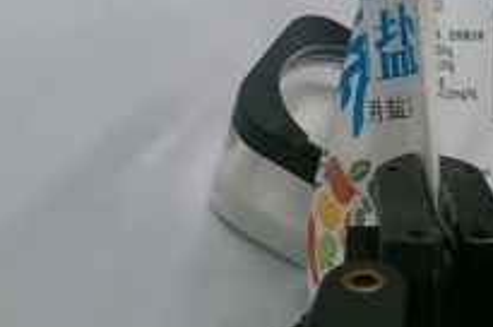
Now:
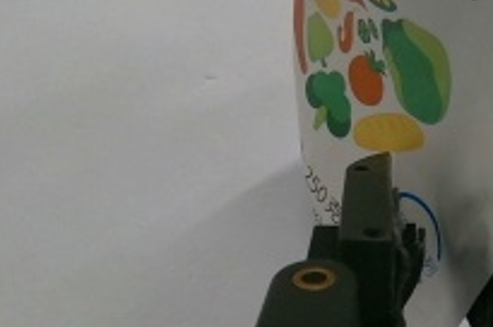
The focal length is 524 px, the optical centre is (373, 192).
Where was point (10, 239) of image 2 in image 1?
out of view
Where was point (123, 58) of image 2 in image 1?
out of view
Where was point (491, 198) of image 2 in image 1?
moved
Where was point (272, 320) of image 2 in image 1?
on the gripper
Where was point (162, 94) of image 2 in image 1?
out of view
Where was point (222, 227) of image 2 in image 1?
out of view
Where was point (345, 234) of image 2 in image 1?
on the gripper
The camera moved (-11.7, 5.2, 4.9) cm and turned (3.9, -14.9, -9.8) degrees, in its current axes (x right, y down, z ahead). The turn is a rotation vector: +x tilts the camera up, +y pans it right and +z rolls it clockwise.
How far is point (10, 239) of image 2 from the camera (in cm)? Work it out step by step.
In image 1: out of view, so can't triangulate
Depth ~ 12.5 cm
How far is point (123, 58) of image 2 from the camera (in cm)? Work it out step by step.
In image 1: out of view, so can't triangulate
Depth ~ 16.0 cm
